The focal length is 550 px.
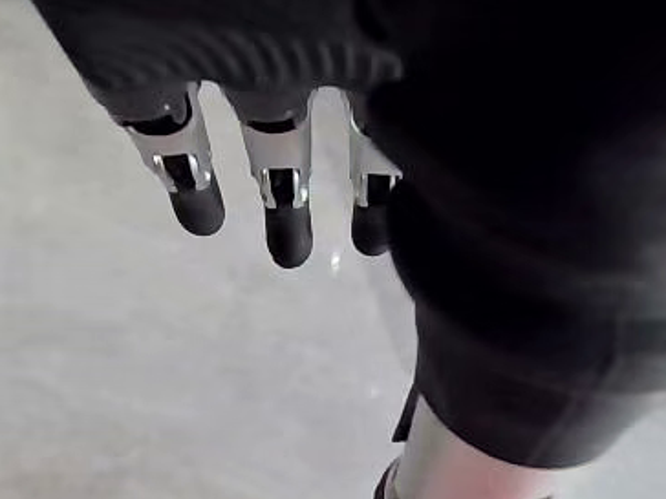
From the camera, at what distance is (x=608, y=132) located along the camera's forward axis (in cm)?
4.2

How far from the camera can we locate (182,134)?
0.135m

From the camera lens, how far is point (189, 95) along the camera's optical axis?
0.130 meters

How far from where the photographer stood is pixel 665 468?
187mm

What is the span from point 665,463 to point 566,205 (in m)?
0.197

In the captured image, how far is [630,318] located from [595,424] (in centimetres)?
2.0

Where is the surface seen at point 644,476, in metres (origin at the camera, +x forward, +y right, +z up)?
(0.183, 0.111, -0.081)

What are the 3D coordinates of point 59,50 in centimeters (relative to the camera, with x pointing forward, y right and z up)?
(30.1, -13.7, 9.8)

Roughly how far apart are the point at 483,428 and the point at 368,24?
0.045m

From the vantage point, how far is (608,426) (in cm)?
6.2

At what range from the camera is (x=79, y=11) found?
71 millimetres

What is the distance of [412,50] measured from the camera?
0.162 feet

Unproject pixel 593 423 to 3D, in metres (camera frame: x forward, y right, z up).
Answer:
(0.061, 0.030, -0.020)

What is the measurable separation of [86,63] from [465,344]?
0.064 meters

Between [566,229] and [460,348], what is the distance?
23 millimetres

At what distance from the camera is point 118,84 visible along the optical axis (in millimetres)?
87

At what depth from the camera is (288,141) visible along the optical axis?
138mm
